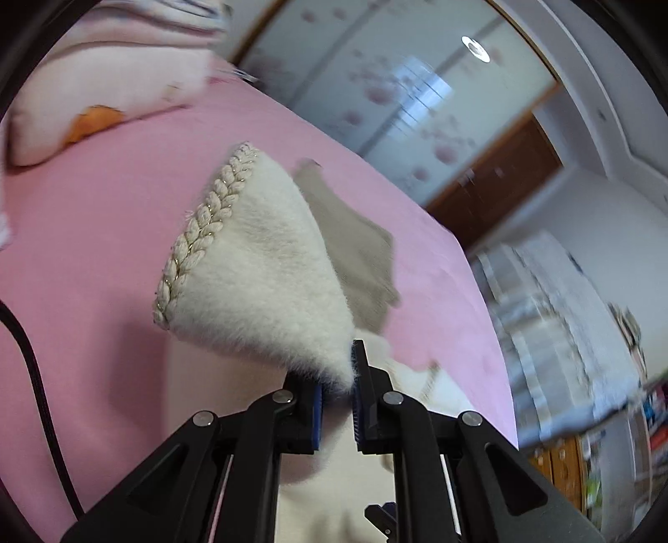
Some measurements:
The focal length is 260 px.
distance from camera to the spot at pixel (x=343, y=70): 136.0cm.
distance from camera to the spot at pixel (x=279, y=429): 6.6cm.
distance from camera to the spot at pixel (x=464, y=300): 93.7cm.
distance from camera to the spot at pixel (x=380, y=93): 144.7cm.
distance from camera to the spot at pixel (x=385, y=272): 45.4cm.
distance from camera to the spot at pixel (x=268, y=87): 148.9cm.
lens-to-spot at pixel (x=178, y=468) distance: 4.6cm.
